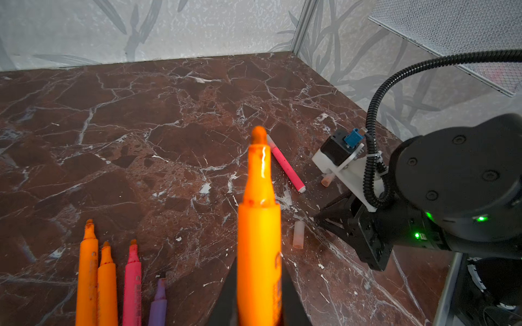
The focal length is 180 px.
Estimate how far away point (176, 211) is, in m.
0.260
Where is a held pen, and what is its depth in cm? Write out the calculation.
Position in the image: (259, 225)
Endpoints: (237, 226), (281, 226)
Apparent span = 281 − 237 = 44 px
Physical span ≈ 1.5 cm
Depth = focal length × physical span ÷ apparent span = 180 × 1.5 ÷ 44 = 6.1 cm
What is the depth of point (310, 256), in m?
0.271
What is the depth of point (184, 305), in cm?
20.4
